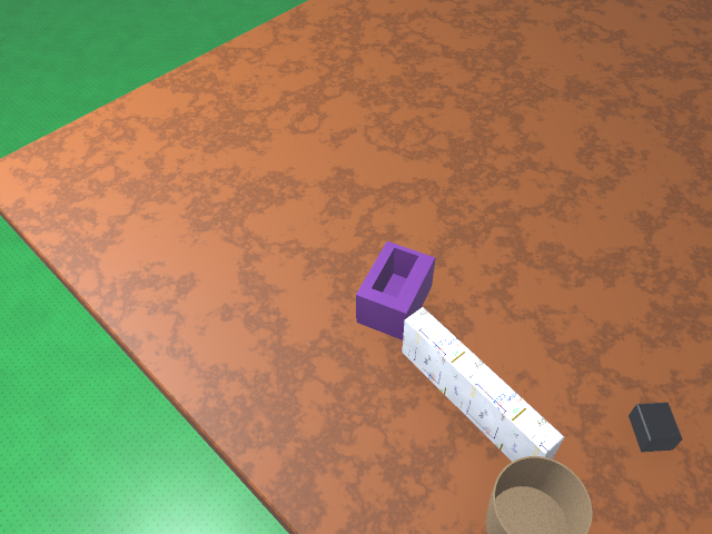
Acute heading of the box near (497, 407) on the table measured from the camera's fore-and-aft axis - 39 deg
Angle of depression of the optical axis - 51 deg
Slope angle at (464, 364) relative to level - 0 deg
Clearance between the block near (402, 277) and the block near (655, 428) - 21.5 centimeters
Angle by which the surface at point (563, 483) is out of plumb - 2 deg
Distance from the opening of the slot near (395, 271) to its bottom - 4.2 centimeters
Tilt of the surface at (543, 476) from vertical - 3 deg
